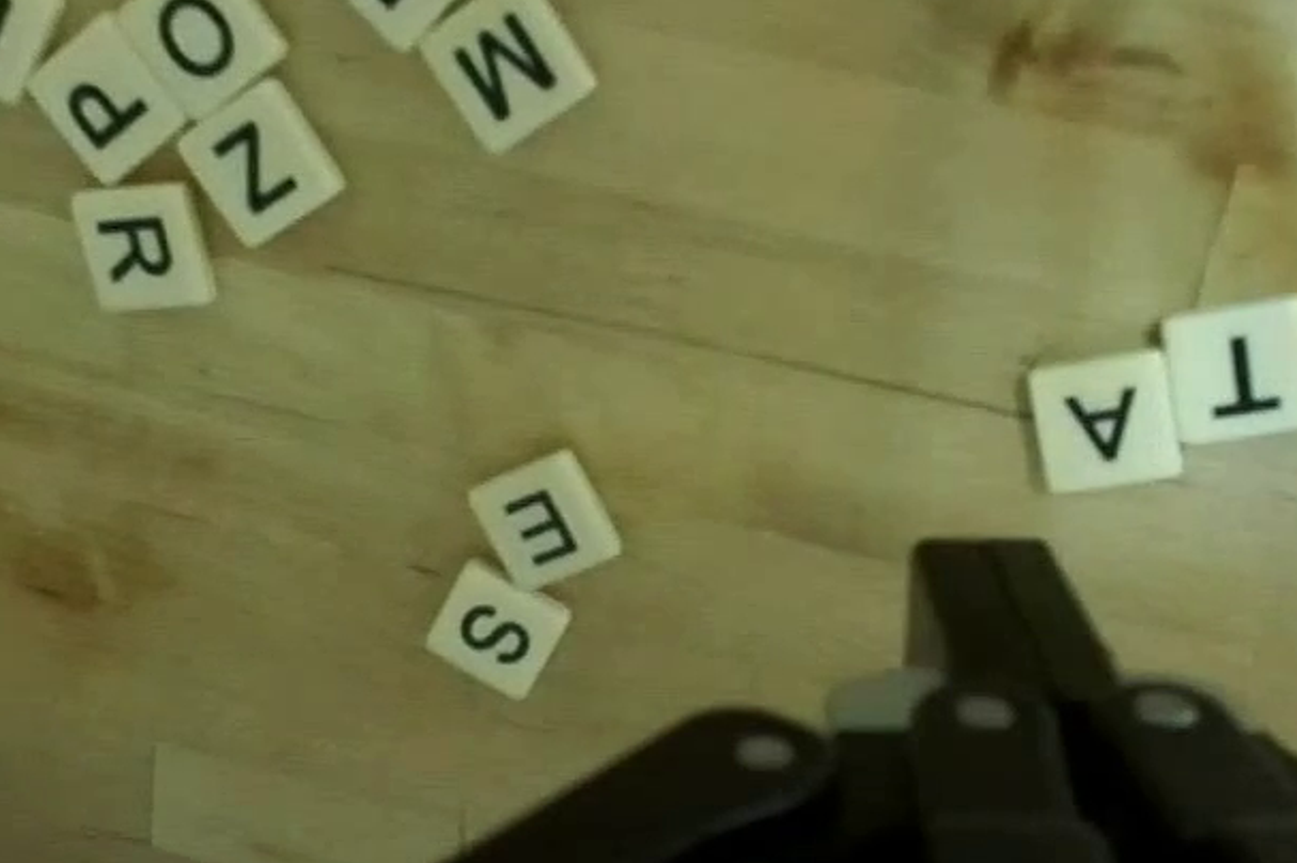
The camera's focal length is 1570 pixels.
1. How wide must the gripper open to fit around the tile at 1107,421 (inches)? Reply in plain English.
Edge to edge, the tile at 1107,421 spans 0.8 inches.
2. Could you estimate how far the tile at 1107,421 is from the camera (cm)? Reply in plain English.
Relative to the camera, the tile at 1107,421 sits at a depth of 22.1 centimeters.
